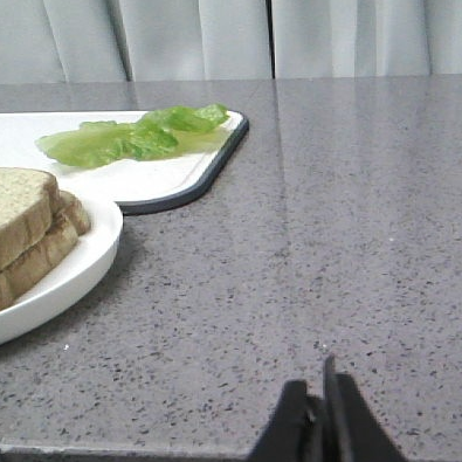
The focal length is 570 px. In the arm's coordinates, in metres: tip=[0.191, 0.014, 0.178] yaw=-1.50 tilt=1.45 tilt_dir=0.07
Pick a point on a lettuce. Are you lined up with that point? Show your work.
Lettuce: at (132, 135)
Spot straight below the gripper: below the picture
Gap right in the picture ≈ -0.151 m
Gap up in the picture ≈ 0.378 m
Picture right, in the arm's axes = (cos(yaw), sin(yaw)) = (cos(-1.50), sin(-1.50)) = (0.071, -0.997)
Picture up, in the arm's axes = (-sin(yaw), cos(yaw)) = (0.997, 0.071)
Move = gap right × picture right + gap up × picture up = -0.151 × (0.071, -0.997) + 0.378 × (0.997, 0.071) = (0.366, 0.177) m
Target = tip + move = (0.191, 0.014) + (0.366, 0.177) = (0.557, 0.191) m
Length of the move = √(0.366² + 0.177²) = 0.407 m
Lined up (within 0.02 m)? 0.407 ≥ 0.02, so no
